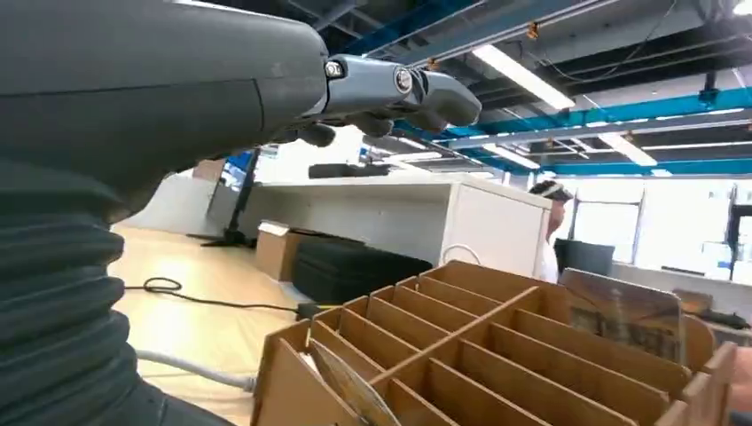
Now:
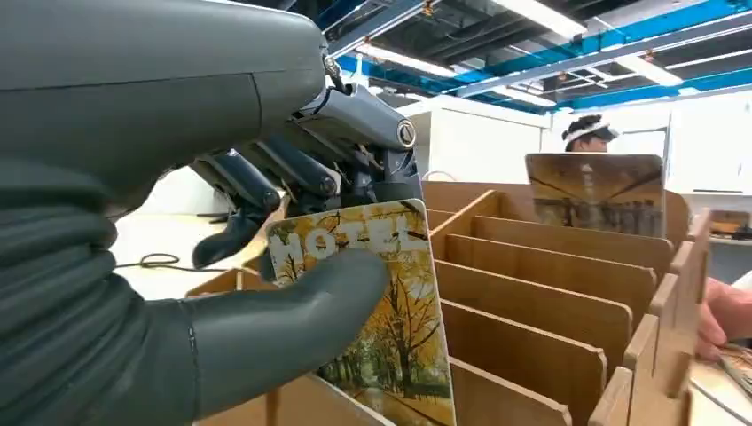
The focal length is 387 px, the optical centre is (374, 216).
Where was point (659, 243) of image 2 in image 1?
[675, 365]
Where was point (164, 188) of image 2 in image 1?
[158, 204]
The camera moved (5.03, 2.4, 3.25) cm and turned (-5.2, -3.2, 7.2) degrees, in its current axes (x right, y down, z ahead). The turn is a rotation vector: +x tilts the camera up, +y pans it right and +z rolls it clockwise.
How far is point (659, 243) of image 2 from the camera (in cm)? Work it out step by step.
Same point in image 1: (675, 365)
Lens distortion: small
Without the rotation = (675, 365) rotated by (5.2, 3.2, -7.2) degrees = (717, 292)
Disparity in x = 717 - 659 = 58 px
Pixels from centre = 717 - 374 = 343 px
Depth = (focal length * move right - pixels from centre * move ahead) / disparity = (387 * 5.03 - 343 * 3.25) / 58 = (1946.61 - 1114.75) / 58 = 831.86 / 58 = 14.3 cm
